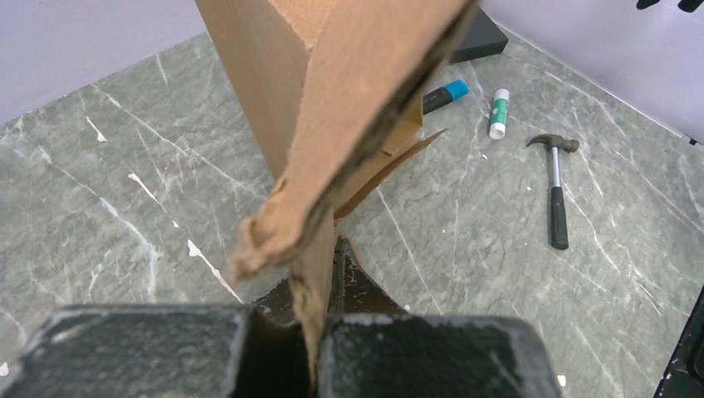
Query: Tell me how far into the scene the surface at 62,351 sits, measured from the camera. (Unit: centimeters) Tell me briefly.
Result: From the lens, the surface at 62,351 is about 3.1 cm away.
Query: Give me the range from the camera to the surface at 159,48. (Unit: centimeters) Tell me briefly.
Result: The surface at 159,48 appears at a camera distance of 50.4 cm.
Query: From the camera, how far is the surface at 58,89? (Unit: centimeters) Tell me briefly.
Result: Relative to the camera, the surface at 58,89 sits at a depth of 44.5 cm.
Query: In this picture, how far from the camera is the surface at 588,99? (Unit: centimeters) Tell me briefly.
Result: The distance from the camera to the surface at 588,99 is 54.6 cm.
Query: Camera distance of the surface at 469,100? (Unit: centimeters) Tell me briefly.
Result: The surface at 469,100 appears at a camera distance of 51.7 cm.
